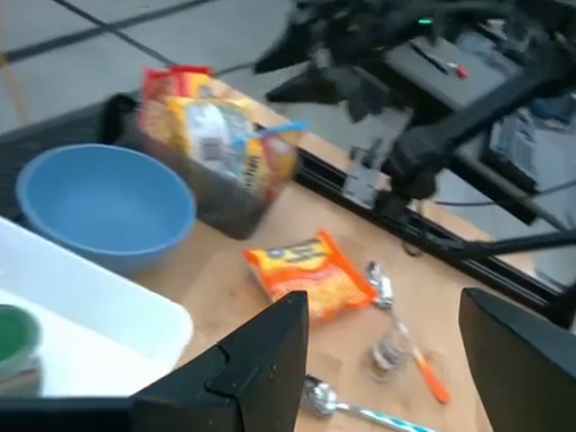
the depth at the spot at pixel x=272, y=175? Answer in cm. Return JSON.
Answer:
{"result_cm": 54.0}
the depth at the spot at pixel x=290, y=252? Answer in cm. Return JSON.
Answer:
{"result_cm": 51.9}
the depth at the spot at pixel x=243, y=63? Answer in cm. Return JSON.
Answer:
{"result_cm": 305.4}
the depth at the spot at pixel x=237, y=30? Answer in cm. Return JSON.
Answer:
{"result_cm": 341.9}
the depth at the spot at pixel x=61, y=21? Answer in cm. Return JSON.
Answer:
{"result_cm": 251.1}
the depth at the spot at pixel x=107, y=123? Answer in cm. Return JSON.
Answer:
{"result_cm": 63.5}
